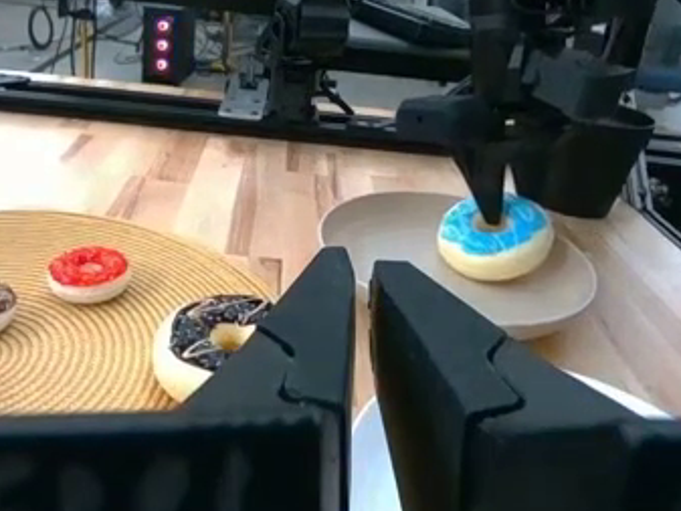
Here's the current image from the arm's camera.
(1) If a crop box centered on the light blue donut @ 479,243 were slid until it was centered on the dark chocolate donut @ 219,310, would it slide right or left?
[A] right [B] left
Solution: [B]
(2) If this photo were mirrored horizontally, would the dark chocolate donut @ 219,310 appear to the left or right of the light blue donut @ 479,243?
[A] right [B] left
Solution: [A]
